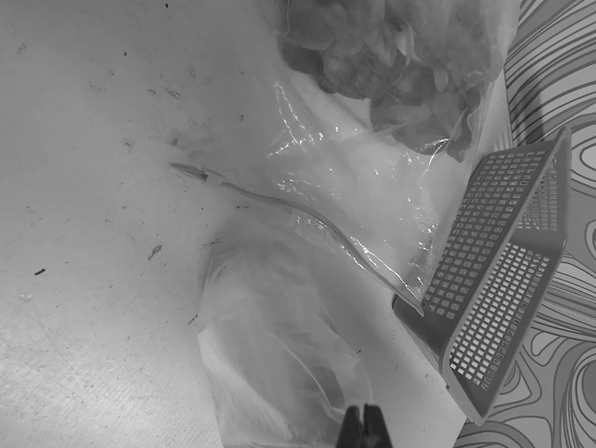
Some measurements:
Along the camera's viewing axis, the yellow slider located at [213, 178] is 237 mm out.
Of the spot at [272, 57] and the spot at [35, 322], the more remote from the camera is the spot at [272, 57].
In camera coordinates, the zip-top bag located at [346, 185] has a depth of 309 mm.
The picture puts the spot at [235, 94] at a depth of 237 mm.
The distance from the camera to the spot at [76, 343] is 217 mm.
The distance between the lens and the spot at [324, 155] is 288 mm.
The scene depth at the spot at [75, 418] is 225 mm.
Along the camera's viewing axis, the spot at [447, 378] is 307 mm out.
